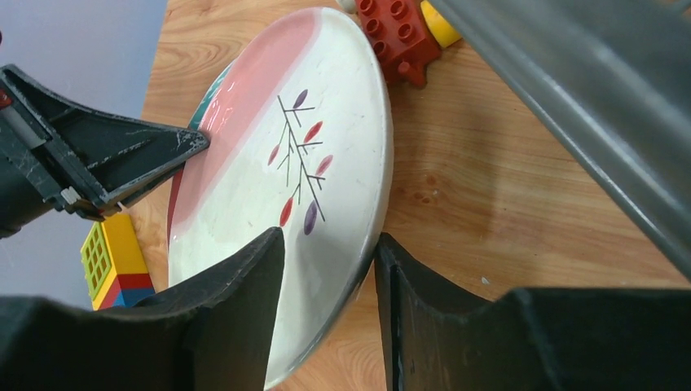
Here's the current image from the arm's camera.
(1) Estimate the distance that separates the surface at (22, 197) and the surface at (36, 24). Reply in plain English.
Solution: approx 31.6 centimetres
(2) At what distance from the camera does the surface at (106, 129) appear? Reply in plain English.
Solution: It's roughly 23.3 centimetres from the lens.
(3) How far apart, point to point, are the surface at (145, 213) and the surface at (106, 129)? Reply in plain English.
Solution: Estimated: 19.1 centimetres.
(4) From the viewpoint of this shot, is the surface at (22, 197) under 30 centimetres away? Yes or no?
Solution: yes
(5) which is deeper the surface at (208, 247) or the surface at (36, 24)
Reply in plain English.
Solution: It would be the surface at (36, 24).
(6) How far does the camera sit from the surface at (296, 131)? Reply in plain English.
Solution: Depth: 18.7 centimetres.
